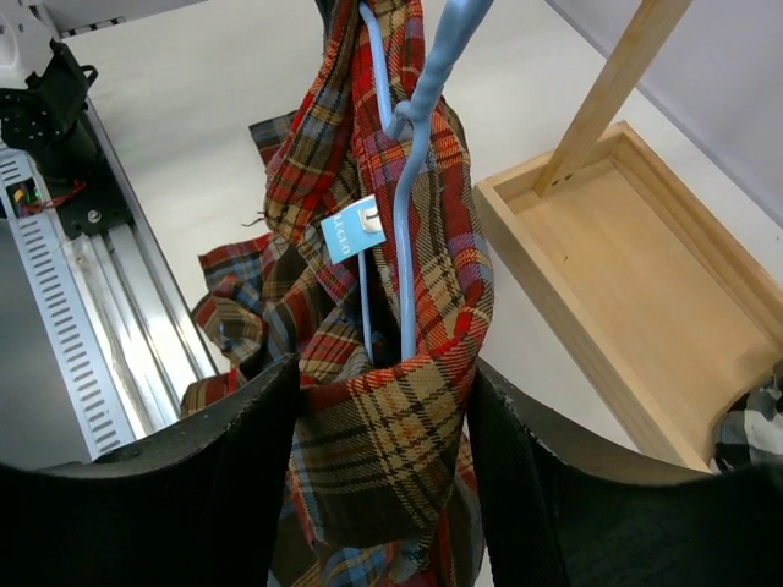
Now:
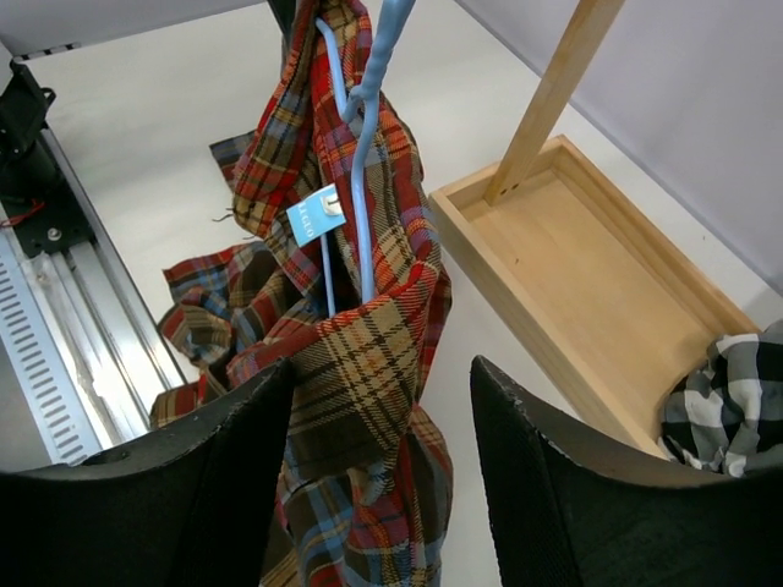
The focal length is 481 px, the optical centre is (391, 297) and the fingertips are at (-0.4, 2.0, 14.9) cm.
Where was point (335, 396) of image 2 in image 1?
[366, 464]
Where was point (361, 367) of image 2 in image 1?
[395, 436]
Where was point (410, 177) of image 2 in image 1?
[461, 194]
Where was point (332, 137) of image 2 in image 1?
[373, 140]
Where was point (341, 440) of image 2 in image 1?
[372, 513]
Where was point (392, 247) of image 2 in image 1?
[437, 280]
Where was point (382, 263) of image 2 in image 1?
[425, 297]
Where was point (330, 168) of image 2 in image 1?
[371, 175]
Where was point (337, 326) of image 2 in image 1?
[369, 387]
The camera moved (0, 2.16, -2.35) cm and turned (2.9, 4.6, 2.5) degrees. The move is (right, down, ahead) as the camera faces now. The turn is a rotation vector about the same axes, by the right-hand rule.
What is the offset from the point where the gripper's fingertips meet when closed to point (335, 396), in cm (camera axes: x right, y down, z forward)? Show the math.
Match in image 1: (366, 464)
Lens distortion: small
Without the rotation = (366, 464) rotated by (-2.9, -4.6, -2.5) degrees = (334, 495)
Shift in y = 495 - 396 = 99 px
Pixels from centre = 495 - 297 = 198 px
Depth = (focal length · move down - pixels from centre · move ahead) / shift = (481 · 2.16 - 198 · (-2.35)) / 99 = (1038.96 - (-465.3)) / 99 = 1504.26 / 99 = 15.2 cm
Right of the camera = (x - centre x) · depth / focal length = (335 - 391) · 15.2 / 481 = -1.8 cm
Down from the camera = (y - centre y) · depth / focal length = (396 - 297) · 15.2 / 481 = 3.1 cm
Offset = (right, down, depth) - fingertips = (-1.8, 3.1, 15.2) - (-0.4, 2.0, 14.9) = (-1.4, 1.1, 0.3) cm
Between the fingers? yes
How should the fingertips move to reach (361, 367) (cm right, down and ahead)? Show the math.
Match in image 1: (395, 436)
Lens distortion: small
Without the rotation = (395, 436) rotated by (-2.9, -4.6, -2.5) degrees = (363, 464)
Shift in y = 464 - 367 = 97 px
Pixels from centre = 464 - 297 = 167 px
Depth = (focal length · move down - pixels from centre · move ahead) / shift = (481 · 2.16 - 167 · (-2.35)) / 97 = (1038.96 - (-392.45)) / 97 = 1431.41 / 97 = 14.8 cm
Right of the camera = (x - centre x) · depth / focal length = (361 - 391) · 14.8 / 481 = -0.9 cm
Down from the camera = (y - centre y) · depth / focal length = (367 - 297) · 14.8 / 481 = 2.2 cm
Offset = (right, down, depth) - fingertips = (-0.9, 2.2, 14.8) - (-0.4, 2.0, 14.9) = (-0.5, 0.2, -0.1) cm
Between the fingers? yes
